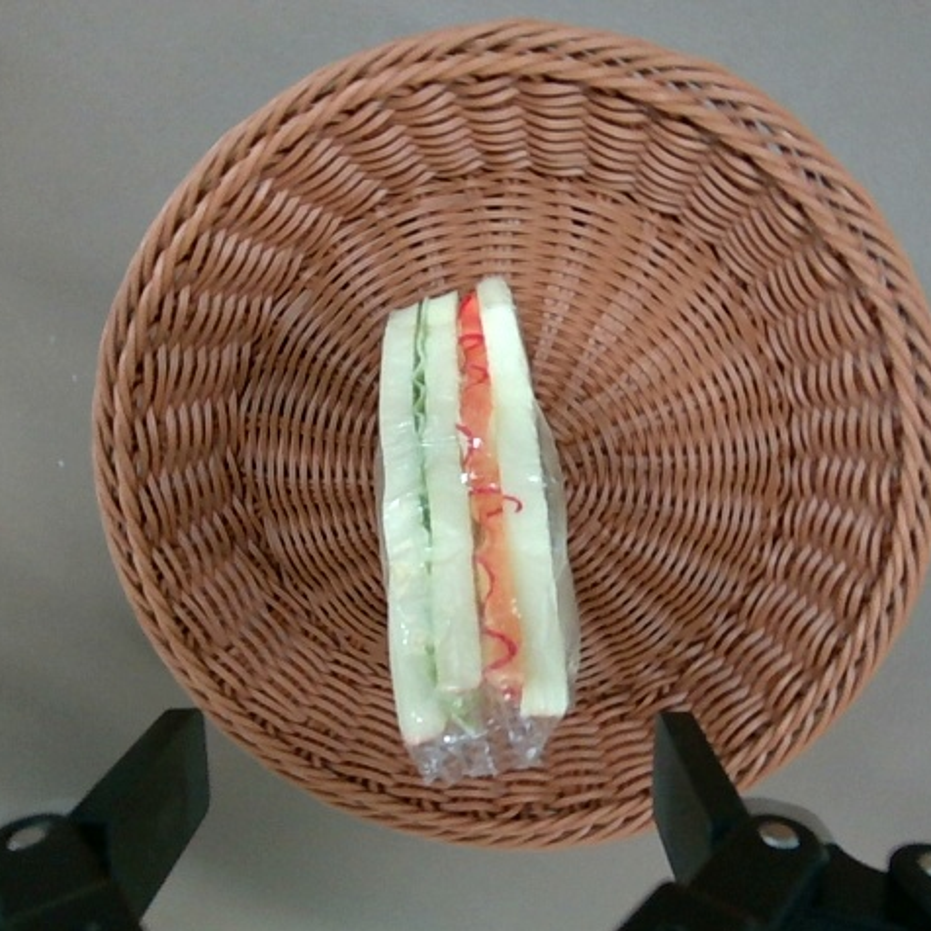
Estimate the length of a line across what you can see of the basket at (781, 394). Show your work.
Actual size ≈ 28.8 cm
Edges: (128, 593), (912, 273)
Size in the image = √((912 - 128)² + (593 - 273)²) = 847 px
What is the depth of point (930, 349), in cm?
23.6
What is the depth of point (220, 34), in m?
0.28
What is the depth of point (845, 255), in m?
0.23
